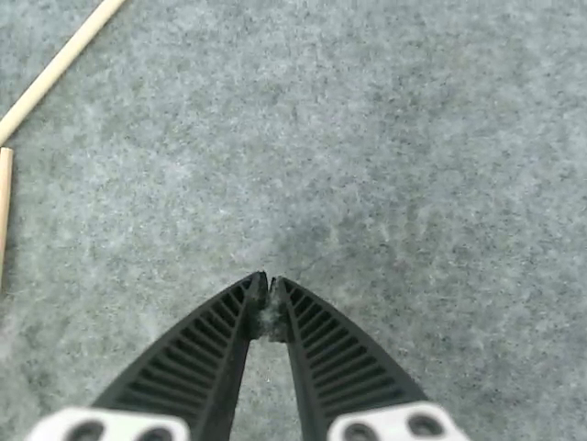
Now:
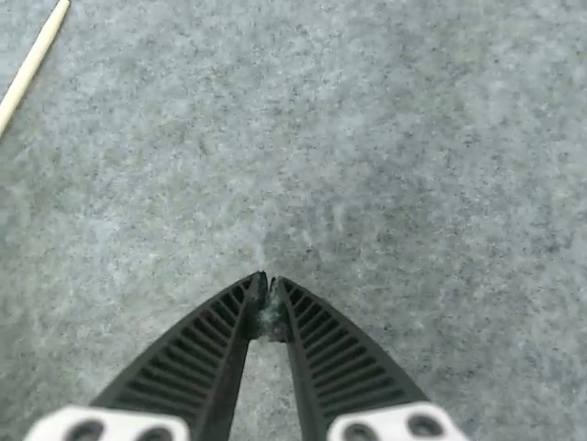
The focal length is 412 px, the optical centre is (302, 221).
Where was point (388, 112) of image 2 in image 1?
[492, 126]
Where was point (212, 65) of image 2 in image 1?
[321, 32]
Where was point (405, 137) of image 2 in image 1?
[504, 155]
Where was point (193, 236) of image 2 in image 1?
[267, 202]
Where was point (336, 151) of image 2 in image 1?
[431, 152]
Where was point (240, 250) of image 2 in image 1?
[314, 228]
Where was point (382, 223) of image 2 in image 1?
[462, 236]
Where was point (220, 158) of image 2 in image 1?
[311, 130]
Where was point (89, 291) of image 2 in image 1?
[149, 232]
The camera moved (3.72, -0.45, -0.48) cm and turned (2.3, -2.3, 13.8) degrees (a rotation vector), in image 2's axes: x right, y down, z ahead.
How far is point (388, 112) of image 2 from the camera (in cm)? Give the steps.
In image 1: (492, 126)
Lens distortion: small
With the camera's turn undone = (492, 126) rotated by (-2.3, 2.3, -13.8) degrees = (483, 97)
Parallax in x = 483 - 388 = 95 px
Pixels from centre = 483 - 302 = 181 px
Depth = (focal length * move right - pixels from centre * move ahead) / parallax = (412 * 3.72 - 181 * (-0.48)) / 95 = (1532.64 - (-86.88)) / 95 = 1619.52 / 95 = 17.0 cm
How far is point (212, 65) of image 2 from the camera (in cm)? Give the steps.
In image 1: (321, 32)
Lens distortion: small
With the camera's turn undone = (321, 32) rotated by (-2.3, 2.3, -13.8) degrees = (294, 50)
Parallax in x = 294 - 212 = 82 px
Pixels from centre = 294 - 302 = -8 px
Depth = (focal length * move right - pixels from centre * move ahead) / parallax = (412 * 3.72 - (-8) * (-0.48)) / 82 = (1532.64 - 3.84) / 82 = 1528.8 / 82 = 18.6 cm
